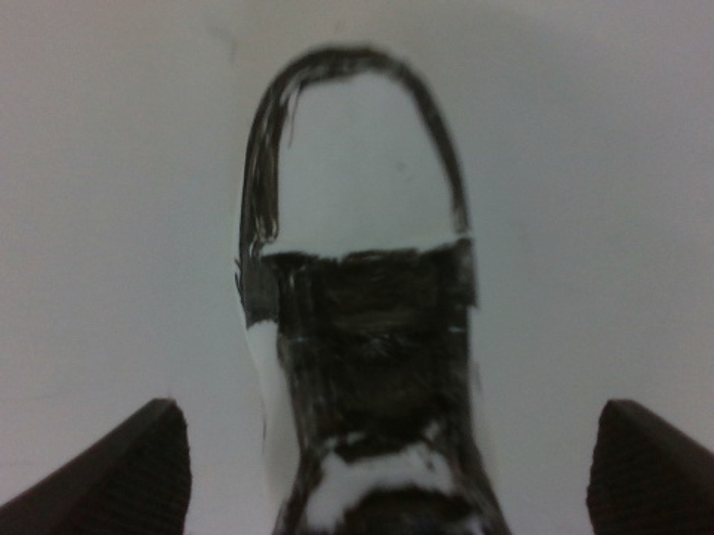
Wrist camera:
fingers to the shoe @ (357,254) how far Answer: 1.4in
